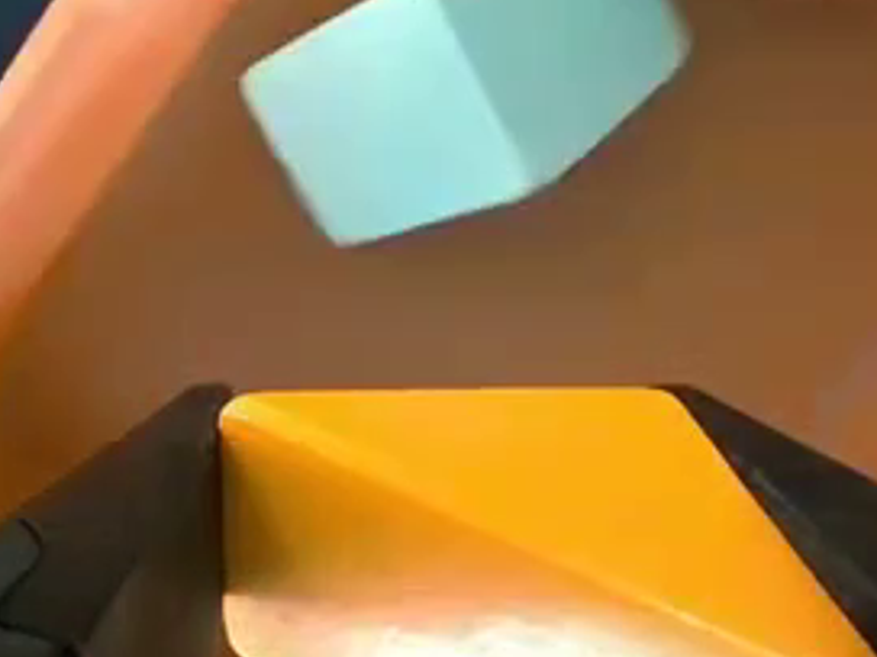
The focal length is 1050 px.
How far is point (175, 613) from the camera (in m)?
0.080
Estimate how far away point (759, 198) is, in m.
0.155
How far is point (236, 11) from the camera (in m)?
0.143
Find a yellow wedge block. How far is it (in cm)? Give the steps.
Pixel: (501, 523)
Endpoints: (224, 607), (836, 607)
Span in pixels = 836 − 224 = 612 px
Actual span ≈ 4.8 cm
Distance from the camera = focal length × actual span ÷ span in pixels = 1050 × 4.8 ÷ 612 = 8.2 cm
